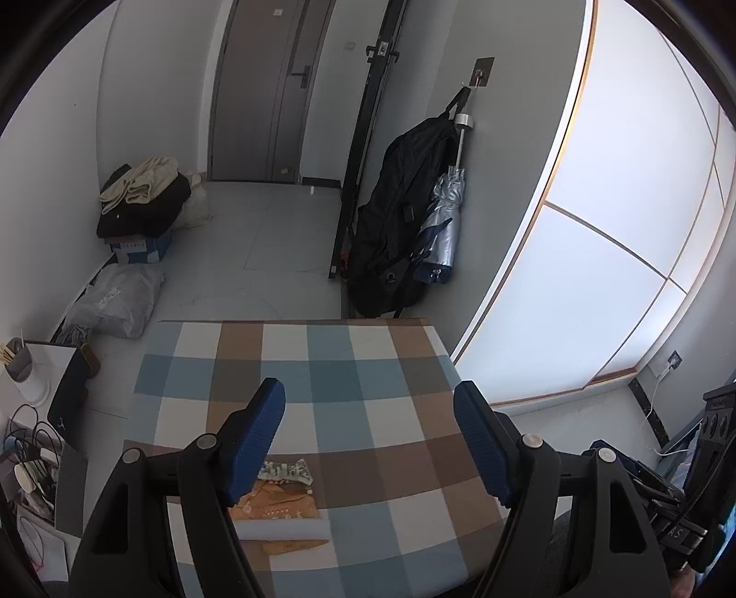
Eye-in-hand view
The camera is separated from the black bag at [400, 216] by 52 centimeters.
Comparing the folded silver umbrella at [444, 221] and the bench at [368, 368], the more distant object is the folded silver umbrella.
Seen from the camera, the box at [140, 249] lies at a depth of 100 centimeters.
